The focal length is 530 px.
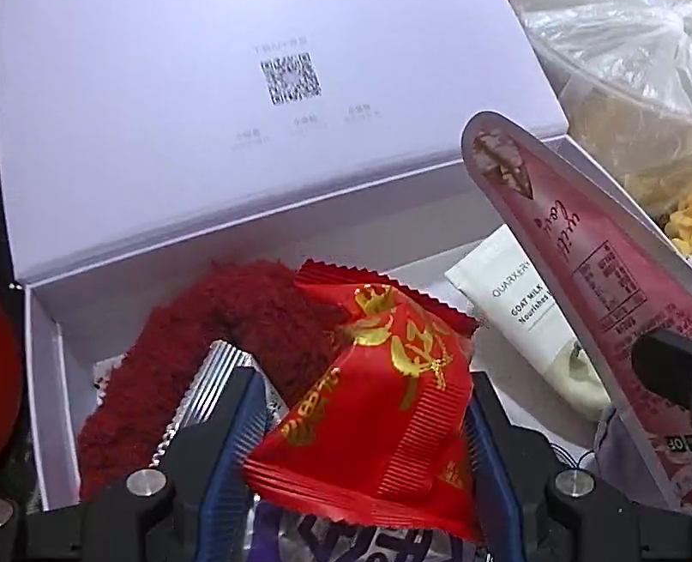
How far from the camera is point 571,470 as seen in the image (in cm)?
8.0

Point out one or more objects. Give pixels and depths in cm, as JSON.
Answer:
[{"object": "open lilac box", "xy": [49, 352], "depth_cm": 15.2}]

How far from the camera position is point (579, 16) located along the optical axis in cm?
20.0

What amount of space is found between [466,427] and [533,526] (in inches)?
1.27

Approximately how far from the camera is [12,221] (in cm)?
15.2

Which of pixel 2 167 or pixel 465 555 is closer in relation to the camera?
pixel 465 555

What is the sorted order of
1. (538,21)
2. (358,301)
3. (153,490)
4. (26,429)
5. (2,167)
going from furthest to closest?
(538,21), (26,429), (2,167), (358,301), (153,490)

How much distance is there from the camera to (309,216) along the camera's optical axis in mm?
180

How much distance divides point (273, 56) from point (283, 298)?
3.51 inches

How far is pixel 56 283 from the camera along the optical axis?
6.08 inches

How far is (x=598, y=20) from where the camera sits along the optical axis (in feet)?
0.645

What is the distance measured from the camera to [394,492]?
0.098 m

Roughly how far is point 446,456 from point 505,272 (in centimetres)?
10.5

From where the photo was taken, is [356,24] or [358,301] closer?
[358,301]

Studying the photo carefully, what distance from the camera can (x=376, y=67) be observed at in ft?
0.614

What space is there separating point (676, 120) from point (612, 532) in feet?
0.591

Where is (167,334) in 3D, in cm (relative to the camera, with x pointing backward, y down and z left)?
(-15.5, 1.7, 5.5)

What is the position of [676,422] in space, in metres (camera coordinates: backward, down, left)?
(-0.112, 0.037, -0.084)
